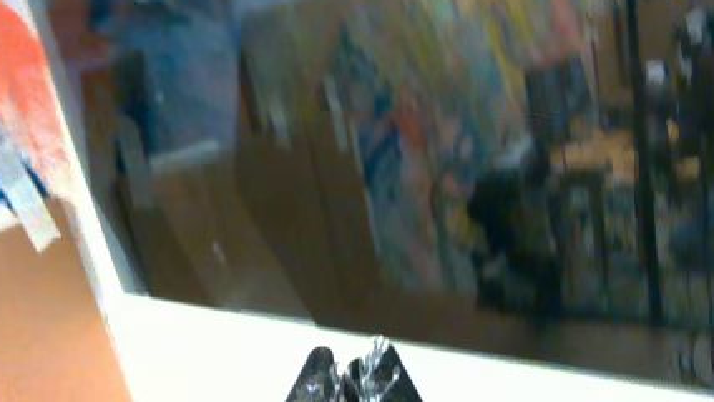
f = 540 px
1. Where along the depth axis is the surface at (288, 97), counting from the camera?
A. 117 centimetres
B. 46 centimetres
C. 73 centimetres
C
2. Range to the surface at (656, 72)?
A. 94 centimetres
B. 48 centimetres
B
3. Checking: how far is the surface at (482, 112) from the surface at (62, 166)?
A. 80 centimetres
B. 117 centimetres
C. 171 centimetres
A
4. Assess if the surface at (482, 112) is at a larger distance from the camera than the surface at (161, 273).
A. No
B. Yes
A
5. Which one is closer to the lens, the surface at (535, 389) or the surface at (412, 150), in this image?
A. the surface at (535, 389)
B. the surface at (412, 150)
A
6. So how far is the surface at (288, 97) from the surface at (656, 72)?
A. 9 centimetres
B. 20 centimetres
C. 44 centimetres
D. 96 centimetres
C
7. Depth reading at the surface at (62, 166)?
A. 183 centimetres
B. 99 centimetres
B
